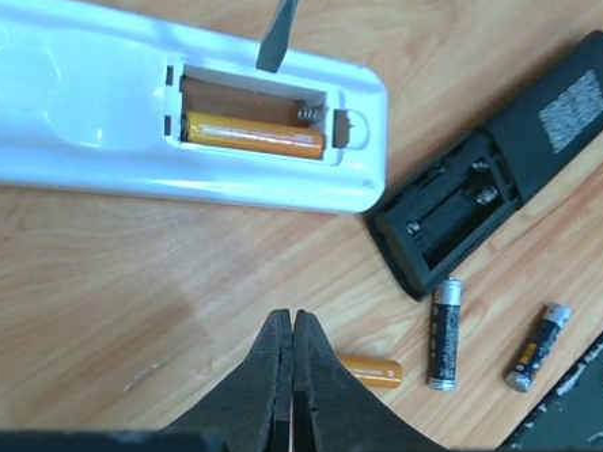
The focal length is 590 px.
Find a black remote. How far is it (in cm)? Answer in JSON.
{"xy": [504, 162], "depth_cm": 22.7}
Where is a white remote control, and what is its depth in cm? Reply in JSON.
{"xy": [63, 87], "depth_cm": 14.4}
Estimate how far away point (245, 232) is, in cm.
19.0
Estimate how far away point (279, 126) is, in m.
0.174
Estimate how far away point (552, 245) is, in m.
0.261
